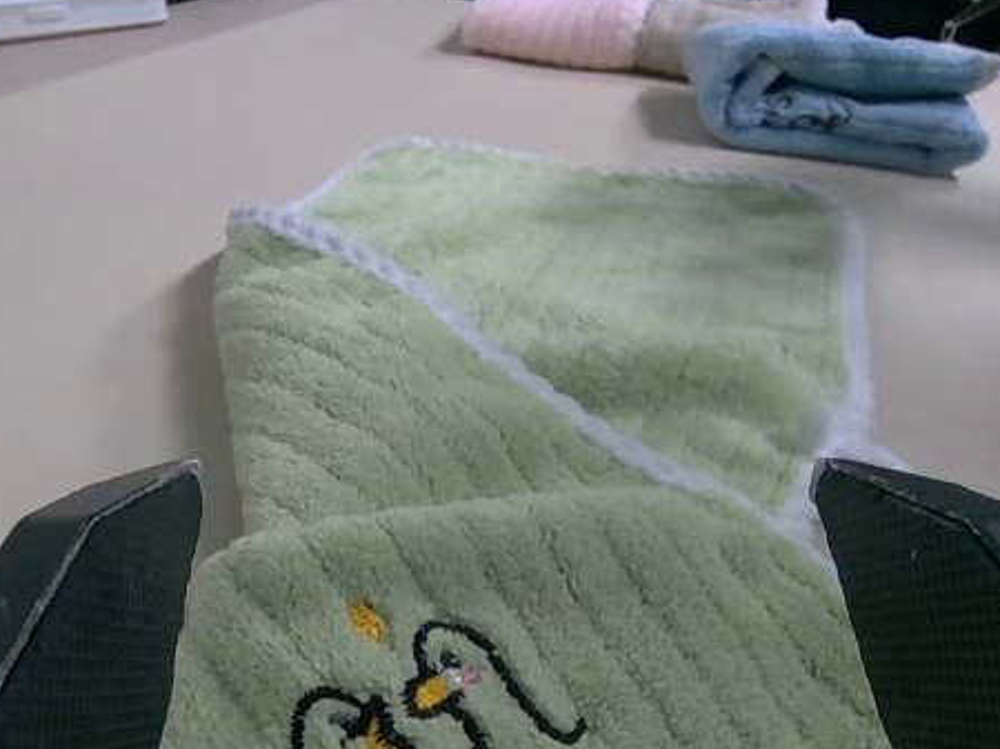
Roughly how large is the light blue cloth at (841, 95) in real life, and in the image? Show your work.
True span ≈ 14.6 cm
Edge pixels: (687, 73), (975, 114)
Span in pixels = √((975 - 687)² + (114 - 73)²) = 291 px
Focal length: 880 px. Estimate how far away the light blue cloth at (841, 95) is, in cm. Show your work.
Distance = focal length × true span / span in pixels = 880 × 14.6 / 291 = 44.2 cm
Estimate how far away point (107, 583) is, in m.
0.075
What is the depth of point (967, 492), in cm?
7.9
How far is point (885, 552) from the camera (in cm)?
8.3
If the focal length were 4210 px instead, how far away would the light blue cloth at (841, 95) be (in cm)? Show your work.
Distance = focal length × true span / span in pixels = 4210 × 14.6 / 291 = 211.2 cm
